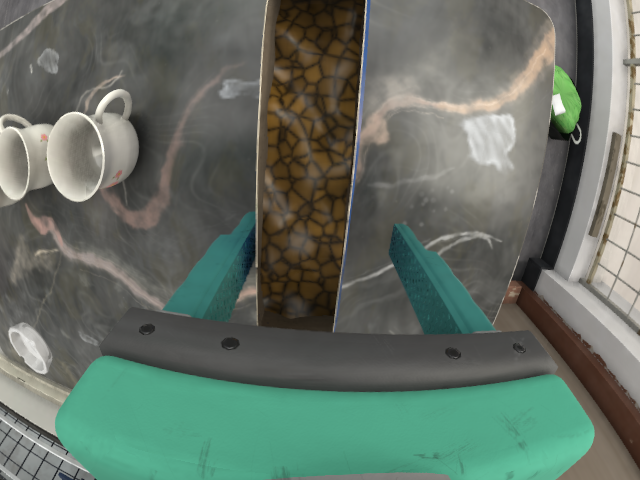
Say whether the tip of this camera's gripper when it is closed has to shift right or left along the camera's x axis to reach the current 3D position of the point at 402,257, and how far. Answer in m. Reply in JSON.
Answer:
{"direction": "right", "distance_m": 0.046}

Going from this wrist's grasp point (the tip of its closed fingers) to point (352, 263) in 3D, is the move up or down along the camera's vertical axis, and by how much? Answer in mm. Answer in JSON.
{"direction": "down", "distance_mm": 26}

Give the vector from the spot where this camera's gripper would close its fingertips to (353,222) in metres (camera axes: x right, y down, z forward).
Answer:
(0.024, -0.010, 0.046)

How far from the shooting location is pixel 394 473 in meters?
0.037

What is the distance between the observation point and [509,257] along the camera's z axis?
0.879ft

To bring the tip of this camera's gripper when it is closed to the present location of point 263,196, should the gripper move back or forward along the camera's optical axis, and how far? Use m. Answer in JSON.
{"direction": "back", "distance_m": 0.029}

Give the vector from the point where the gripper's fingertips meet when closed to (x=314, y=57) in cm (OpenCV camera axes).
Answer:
(-0.8, -10.5, -5.1)

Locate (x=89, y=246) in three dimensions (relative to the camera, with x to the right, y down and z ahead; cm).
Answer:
(-25.5, 0.7, 26.4)

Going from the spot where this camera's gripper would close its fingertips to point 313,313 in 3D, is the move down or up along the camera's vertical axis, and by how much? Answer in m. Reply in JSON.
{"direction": "down", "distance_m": 0.055}

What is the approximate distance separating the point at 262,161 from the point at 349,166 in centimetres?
5.1

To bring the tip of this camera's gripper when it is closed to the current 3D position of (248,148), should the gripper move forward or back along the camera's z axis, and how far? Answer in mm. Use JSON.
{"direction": "forward", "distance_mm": 22}

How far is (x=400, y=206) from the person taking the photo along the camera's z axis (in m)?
0.249

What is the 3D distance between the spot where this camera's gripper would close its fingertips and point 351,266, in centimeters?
7.3

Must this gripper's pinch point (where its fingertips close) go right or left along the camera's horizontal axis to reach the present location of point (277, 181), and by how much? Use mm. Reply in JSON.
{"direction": "left", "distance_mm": 31}

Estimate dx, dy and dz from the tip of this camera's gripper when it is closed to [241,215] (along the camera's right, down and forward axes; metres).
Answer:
(-0.073, -0.017, 0.044)

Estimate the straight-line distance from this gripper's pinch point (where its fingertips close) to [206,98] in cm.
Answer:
14.7

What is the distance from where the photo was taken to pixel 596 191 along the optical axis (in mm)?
786

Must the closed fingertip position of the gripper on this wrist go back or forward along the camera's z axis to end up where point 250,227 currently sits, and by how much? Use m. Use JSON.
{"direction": "back", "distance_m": 0.034}

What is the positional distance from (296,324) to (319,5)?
209 mm
